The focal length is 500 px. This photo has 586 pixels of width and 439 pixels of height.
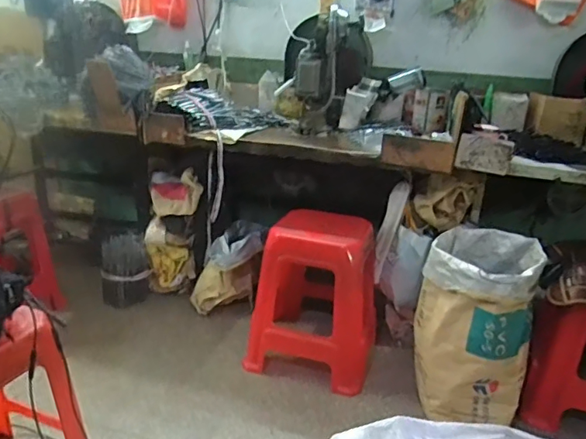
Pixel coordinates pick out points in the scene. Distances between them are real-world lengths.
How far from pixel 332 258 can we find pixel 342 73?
33.68 inches

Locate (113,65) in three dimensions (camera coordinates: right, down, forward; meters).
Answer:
(-0.668, -0.574, 1.842)

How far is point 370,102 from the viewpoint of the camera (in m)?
1.96

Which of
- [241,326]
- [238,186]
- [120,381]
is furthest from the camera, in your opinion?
[238,186]

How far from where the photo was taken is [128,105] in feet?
5.81

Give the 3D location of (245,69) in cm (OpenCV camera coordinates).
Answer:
(-22.5, -71.1, 233.9)

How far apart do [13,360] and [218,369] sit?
0.81 meters

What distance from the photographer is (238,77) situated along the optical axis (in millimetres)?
2344

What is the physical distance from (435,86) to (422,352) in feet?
3.54

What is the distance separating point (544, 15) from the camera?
1910 millimetres

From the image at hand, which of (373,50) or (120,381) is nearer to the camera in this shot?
(120,381)

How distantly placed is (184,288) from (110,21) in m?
1.26

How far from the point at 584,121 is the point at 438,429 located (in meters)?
1.67

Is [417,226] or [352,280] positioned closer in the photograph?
[352,280]

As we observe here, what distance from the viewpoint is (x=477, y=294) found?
1.32 meters

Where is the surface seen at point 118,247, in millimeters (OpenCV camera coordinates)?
(-708, 114, 2016)

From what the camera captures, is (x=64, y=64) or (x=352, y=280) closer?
(x=352, y=280)

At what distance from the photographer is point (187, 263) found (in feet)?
6.97

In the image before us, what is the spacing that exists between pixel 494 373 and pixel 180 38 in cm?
189.4

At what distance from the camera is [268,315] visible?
5.297 ft

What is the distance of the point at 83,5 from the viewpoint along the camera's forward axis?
2.08 m

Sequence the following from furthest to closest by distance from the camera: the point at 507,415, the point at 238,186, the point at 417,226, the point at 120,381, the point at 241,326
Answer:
the point at 238,186, the point at 241,326, the point at 417,226, the point at 120,381, the point at 507,415

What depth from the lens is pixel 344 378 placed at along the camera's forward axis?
1582 millimetres
